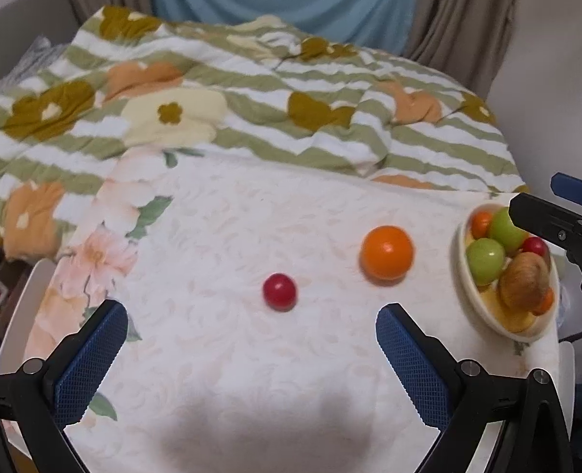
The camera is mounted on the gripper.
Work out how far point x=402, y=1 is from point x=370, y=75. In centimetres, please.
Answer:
67.3 cm.
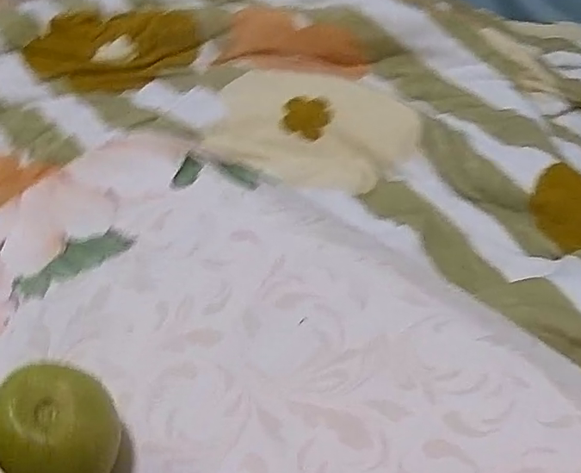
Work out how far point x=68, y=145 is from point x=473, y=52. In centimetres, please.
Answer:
62.9 cm.
